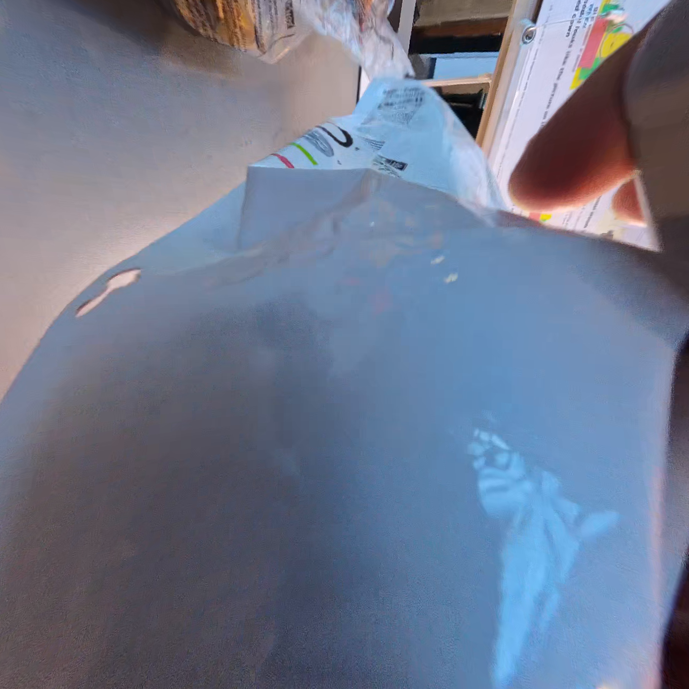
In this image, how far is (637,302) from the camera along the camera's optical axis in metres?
0.035

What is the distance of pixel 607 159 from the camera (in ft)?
0.153

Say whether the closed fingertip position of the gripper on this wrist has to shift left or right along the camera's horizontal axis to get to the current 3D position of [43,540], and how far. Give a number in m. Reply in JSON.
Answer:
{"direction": "left", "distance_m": 0.041}

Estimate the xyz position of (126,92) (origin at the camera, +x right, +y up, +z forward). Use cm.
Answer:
(-10.1, 11.7, 13.4)

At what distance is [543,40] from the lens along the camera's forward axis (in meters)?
0.286

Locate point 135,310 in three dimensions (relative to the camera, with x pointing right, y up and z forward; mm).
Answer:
(-35, 6, 48)

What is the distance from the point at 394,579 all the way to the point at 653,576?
3.1 cm

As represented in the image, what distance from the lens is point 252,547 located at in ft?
0.116

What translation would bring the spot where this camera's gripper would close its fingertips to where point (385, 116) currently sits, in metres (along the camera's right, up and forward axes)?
(0.024, 0.121, 0.019)

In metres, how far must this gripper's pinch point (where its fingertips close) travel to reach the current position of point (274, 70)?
0.200

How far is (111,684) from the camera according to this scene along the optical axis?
2.8 centimetres

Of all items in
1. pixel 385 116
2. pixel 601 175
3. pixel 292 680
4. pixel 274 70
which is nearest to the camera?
pixel 292 680

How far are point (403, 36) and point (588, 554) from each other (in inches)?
23.65

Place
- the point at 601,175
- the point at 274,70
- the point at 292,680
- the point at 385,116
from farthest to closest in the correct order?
the point at 274,70 > the point at 385,116 > the point at 601,175 > the point at 292,680

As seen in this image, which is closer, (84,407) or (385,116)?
(84,407)

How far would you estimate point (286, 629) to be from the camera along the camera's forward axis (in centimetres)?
3.1

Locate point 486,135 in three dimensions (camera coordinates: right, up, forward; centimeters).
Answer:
(16.0, 23.6, 32.6)

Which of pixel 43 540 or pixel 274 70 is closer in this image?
pixel 43 540

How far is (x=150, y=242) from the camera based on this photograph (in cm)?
16.3

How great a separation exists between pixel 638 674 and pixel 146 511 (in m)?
0.060

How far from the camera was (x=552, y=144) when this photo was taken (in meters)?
0.050

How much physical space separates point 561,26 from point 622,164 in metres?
0.401

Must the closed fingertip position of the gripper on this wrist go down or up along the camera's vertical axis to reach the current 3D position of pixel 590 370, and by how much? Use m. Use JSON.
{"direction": "down", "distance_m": 0.017}

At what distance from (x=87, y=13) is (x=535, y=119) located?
1.282ft

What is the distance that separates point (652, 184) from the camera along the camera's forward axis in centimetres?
4.2

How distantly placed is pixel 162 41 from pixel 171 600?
218 millimetres

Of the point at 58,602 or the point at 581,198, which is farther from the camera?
the point at 581,198
